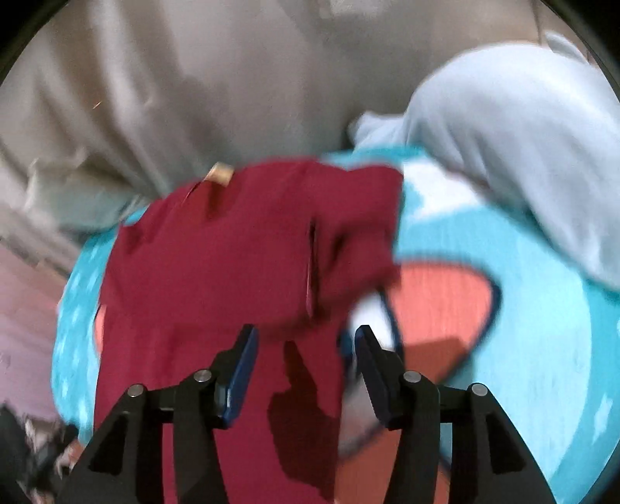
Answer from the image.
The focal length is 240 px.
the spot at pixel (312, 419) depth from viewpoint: 14.5 cm
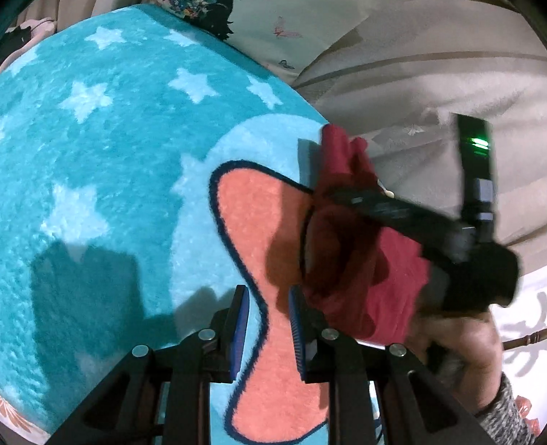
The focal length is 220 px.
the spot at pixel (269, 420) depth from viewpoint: 14.2 cm
